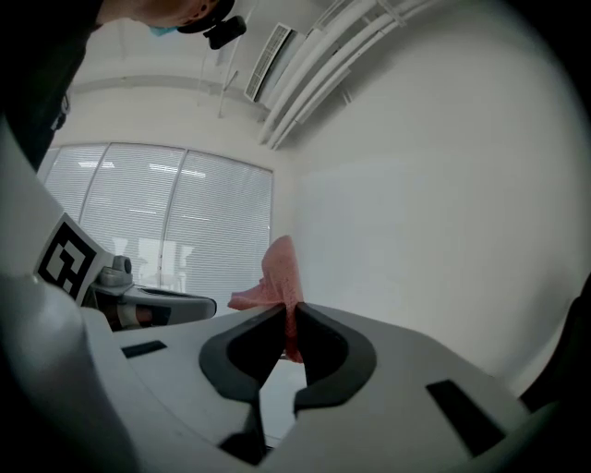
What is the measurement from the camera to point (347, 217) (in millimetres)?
1042

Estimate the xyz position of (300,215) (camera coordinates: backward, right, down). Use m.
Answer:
(-1.632, 0.078, -0.221)

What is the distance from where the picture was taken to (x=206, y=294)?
115.9 centimetres

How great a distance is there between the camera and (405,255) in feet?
2.118

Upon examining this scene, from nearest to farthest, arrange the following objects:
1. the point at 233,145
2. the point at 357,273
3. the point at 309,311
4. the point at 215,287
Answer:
the point at 309,311 < the point at 357,273 < the point at 215,287 < the point at 233,145

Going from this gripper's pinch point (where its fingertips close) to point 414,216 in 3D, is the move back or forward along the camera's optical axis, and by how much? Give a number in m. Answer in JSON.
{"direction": "forward", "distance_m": 0.516}

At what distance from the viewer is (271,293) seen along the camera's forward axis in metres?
0.118

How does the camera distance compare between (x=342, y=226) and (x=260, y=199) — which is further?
(x=260, y=199)

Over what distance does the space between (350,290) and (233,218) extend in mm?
1323

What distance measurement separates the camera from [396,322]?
61.1cm

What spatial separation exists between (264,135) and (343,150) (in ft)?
3.653

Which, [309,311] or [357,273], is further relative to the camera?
[357,273]

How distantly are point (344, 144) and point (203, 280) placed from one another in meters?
1.841

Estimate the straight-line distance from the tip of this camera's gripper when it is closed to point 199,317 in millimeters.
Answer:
106

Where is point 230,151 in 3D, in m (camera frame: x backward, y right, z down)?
(-1.515, -0.796, -1.034)

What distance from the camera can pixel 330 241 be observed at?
118.4 centimetres

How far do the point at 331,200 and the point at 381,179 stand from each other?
1.558 ft

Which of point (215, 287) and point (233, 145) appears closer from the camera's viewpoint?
point (215, 287)

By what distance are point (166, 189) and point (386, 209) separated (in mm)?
1934

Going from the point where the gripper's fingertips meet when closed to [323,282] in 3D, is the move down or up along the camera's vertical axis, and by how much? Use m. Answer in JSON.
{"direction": "down", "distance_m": 0.375}

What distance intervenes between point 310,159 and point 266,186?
2.111ft

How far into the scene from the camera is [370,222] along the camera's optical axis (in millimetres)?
867

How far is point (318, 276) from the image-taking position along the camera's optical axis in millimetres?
1273

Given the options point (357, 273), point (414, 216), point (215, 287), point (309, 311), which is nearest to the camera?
point (309, 311)

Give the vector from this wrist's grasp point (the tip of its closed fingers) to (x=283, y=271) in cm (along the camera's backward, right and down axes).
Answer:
(-1.6, -0.2, -2.0)

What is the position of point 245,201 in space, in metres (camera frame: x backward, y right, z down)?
(-1.544, -0.564, -0.377)

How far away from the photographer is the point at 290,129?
4.990 feet
